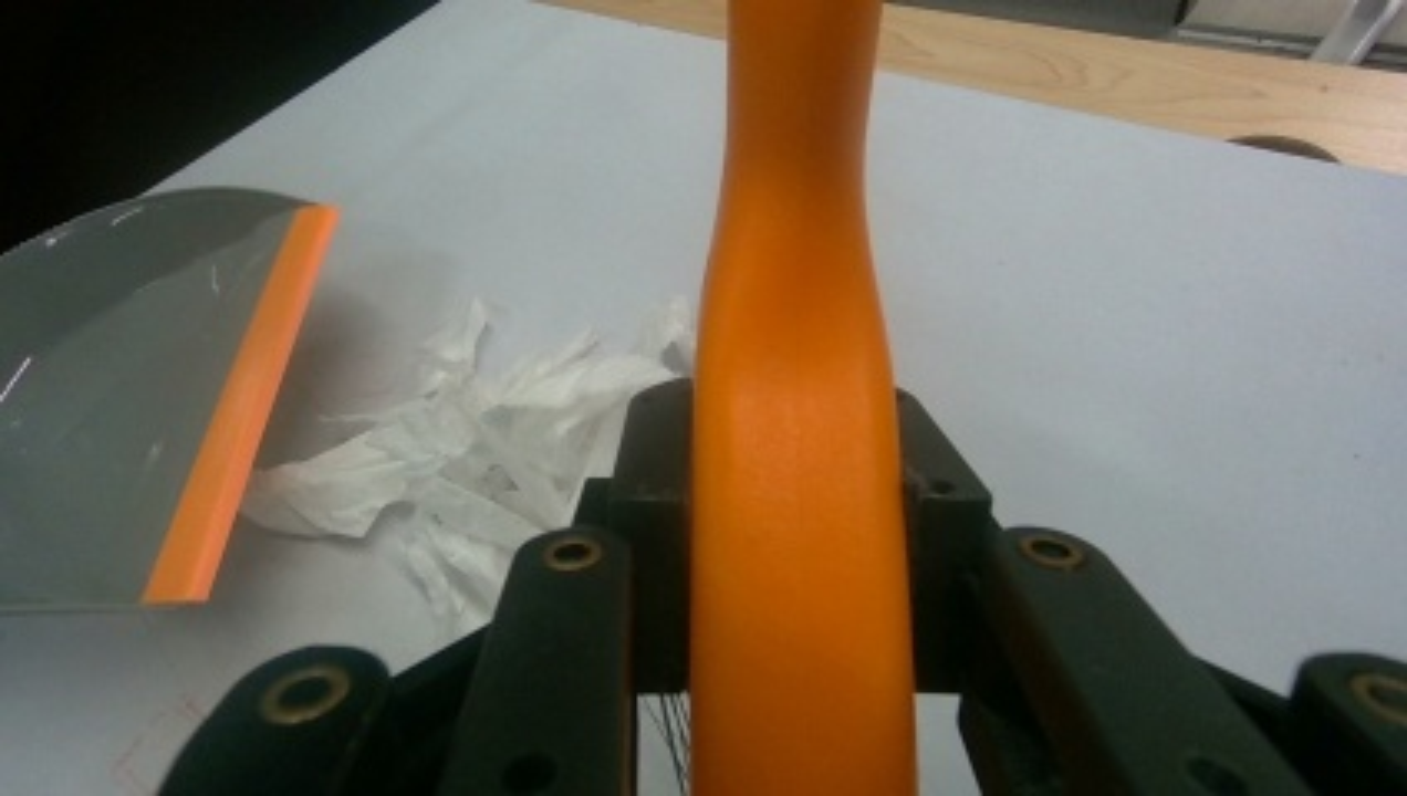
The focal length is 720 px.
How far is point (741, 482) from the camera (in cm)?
7.7
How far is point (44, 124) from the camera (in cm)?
43.7
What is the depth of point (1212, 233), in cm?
25.5
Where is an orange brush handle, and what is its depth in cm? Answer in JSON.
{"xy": [804, 658], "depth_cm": 6.9}
